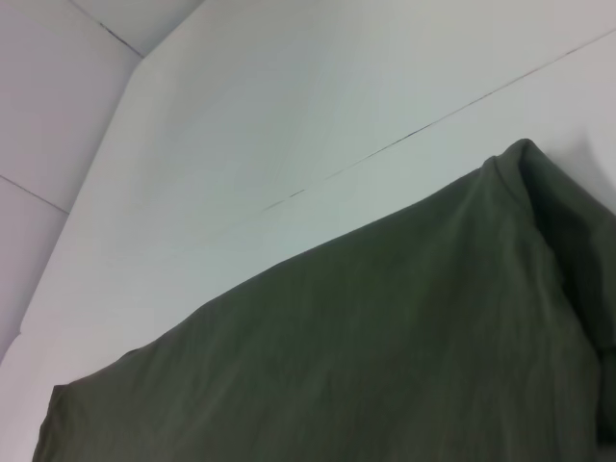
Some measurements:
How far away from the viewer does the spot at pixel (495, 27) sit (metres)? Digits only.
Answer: 0.392
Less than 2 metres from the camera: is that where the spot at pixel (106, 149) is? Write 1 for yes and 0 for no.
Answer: 1
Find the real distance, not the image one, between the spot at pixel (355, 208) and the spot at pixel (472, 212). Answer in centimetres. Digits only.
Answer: 12.7
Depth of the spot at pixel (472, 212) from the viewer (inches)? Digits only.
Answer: 11.2
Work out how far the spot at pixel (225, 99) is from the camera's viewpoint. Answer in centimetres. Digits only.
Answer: 70.6
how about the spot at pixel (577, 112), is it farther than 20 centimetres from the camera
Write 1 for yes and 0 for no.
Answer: 1
